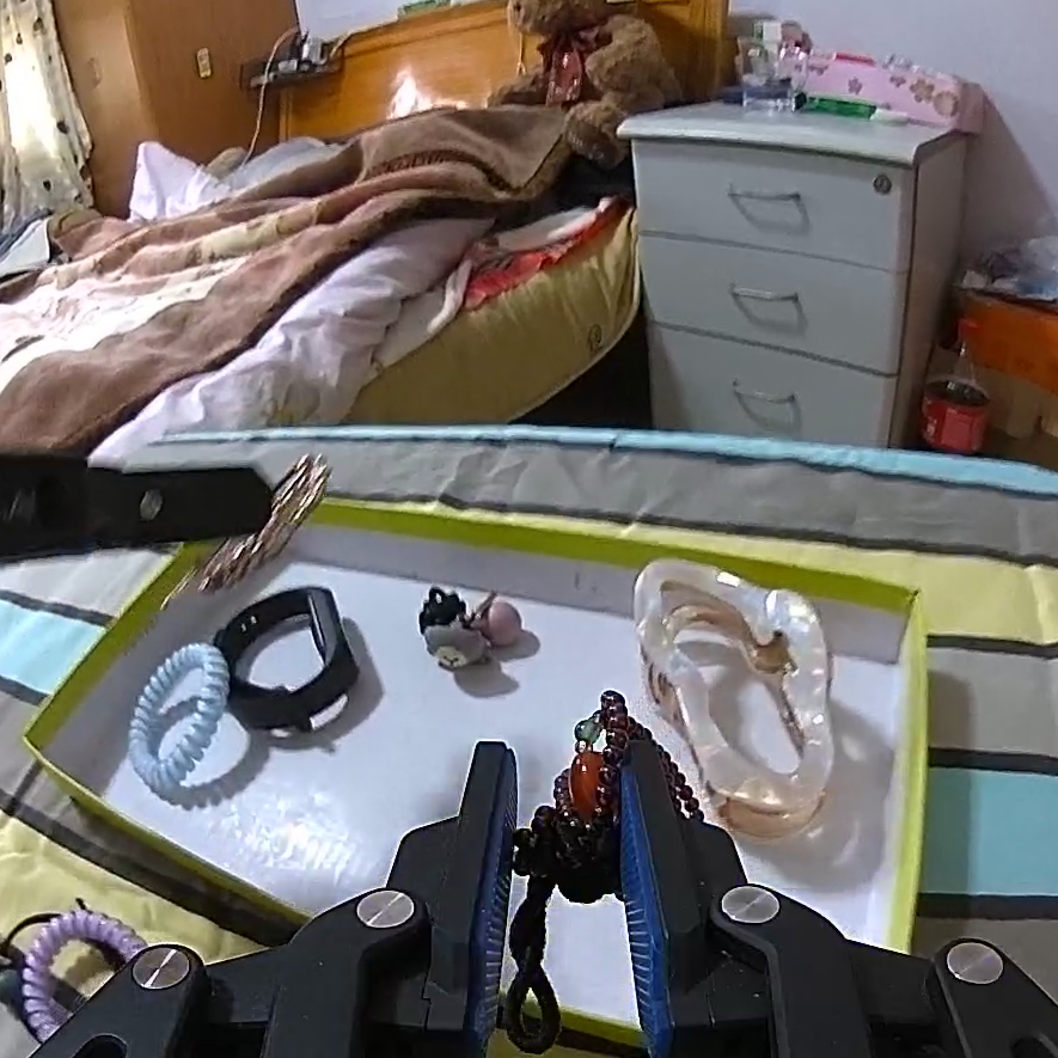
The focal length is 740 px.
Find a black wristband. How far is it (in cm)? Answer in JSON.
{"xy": [254, 704], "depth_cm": 23.2}
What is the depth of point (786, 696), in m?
0.20
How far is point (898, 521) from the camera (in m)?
0.29
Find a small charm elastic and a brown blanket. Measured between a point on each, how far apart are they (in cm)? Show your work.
Small charm elastic: pixel (459, 638), depth ≈ 24.3 cm
Brown blanket: pixel (61, 353), depth ≈ 74.8 cm
Gap across the image ≈ 67.3 cm
Depth gap = 74.8 - 24.3 = 50.5 cm
Distance = sqrt(gap across the image^2 + depth gap^2) = sqrt(67.3^2 + 50.5^2) = 84.1 cm
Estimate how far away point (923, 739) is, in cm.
17.7
